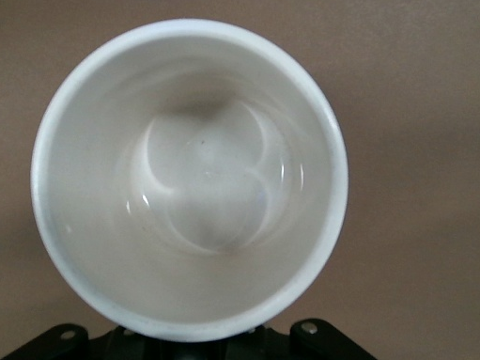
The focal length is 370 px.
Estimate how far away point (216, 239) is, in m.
0.188
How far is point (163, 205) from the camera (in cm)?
18.8
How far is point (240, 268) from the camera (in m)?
0.159
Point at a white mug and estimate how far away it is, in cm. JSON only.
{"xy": [190, 171], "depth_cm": 18.8}
